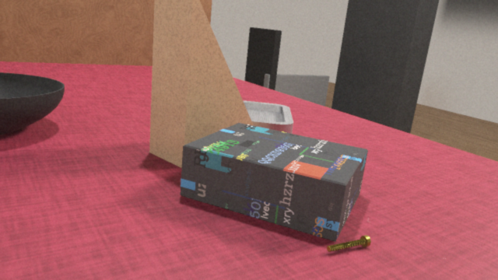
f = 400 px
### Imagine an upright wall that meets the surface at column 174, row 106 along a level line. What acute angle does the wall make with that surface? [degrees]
around 0°

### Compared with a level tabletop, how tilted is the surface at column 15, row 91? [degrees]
around 53°

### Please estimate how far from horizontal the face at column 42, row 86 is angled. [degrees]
around 71°

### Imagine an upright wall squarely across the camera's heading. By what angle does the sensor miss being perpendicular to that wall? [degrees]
around 74°

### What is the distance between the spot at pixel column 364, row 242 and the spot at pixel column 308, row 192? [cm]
around 3.7 cm

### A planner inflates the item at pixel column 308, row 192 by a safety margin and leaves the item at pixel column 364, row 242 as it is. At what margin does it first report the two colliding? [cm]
around 0.5 cm

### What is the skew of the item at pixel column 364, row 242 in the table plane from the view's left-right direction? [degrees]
around 27°

